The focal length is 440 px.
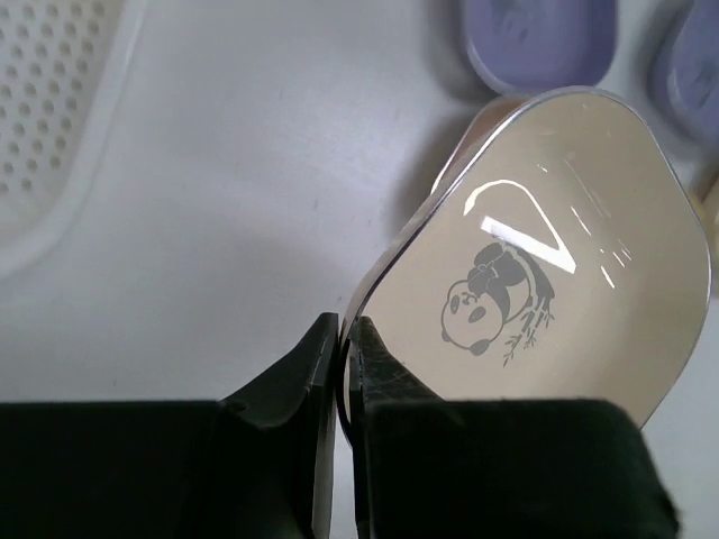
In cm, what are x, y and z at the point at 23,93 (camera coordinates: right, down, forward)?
(-19.5, -10.5, 25.0)

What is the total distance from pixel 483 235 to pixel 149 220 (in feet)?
0.704

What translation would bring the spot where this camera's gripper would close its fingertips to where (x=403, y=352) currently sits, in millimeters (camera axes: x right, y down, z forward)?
(23, 15, 29)

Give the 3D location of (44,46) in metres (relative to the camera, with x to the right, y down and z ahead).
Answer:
(-0.183, -0.132, 0.250)

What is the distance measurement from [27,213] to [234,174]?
123 millimetres

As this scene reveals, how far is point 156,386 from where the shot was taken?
0.976ft

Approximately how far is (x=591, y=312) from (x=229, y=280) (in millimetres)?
223

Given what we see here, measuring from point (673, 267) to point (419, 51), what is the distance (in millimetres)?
232

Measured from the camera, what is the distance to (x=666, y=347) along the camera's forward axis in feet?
0.649

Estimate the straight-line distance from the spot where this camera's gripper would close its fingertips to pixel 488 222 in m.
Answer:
0.074

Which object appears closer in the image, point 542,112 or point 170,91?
point 542,112

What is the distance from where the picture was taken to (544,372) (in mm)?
204

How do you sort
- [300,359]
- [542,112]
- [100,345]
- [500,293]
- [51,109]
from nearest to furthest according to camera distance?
[300,359] < [542,112] < [500,293] < [51,109] < [100,345]

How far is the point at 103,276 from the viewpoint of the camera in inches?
10.97

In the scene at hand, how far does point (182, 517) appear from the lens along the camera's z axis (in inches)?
1.18

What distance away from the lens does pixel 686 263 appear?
0.645ft

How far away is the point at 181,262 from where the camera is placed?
0.959 feet

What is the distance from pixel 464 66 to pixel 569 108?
0.650 ft

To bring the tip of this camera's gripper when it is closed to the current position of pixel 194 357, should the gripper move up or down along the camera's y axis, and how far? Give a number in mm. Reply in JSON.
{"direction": "down", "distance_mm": 40}

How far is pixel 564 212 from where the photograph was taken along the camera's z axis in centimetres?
18.7

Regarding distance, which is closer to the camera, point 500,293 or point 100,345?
point 500,293

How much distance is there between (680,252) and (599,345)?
0.055 meters

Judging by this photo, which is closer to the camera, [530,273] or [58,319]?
[530,273]

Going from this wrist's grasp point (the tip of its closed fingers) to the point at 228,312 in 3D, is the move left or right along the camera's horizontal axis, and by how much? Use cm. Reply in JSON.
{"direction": "left", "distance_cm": 8.8}

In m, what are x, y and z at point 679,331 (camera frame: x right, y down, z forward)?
(0.143, 0.025, 0.196)

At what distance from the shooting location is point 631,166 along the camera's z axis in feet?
0.603

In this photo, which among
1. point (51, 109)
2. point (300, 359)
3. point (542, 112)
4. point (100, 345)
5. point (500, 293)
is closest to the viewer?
point (300, 359)
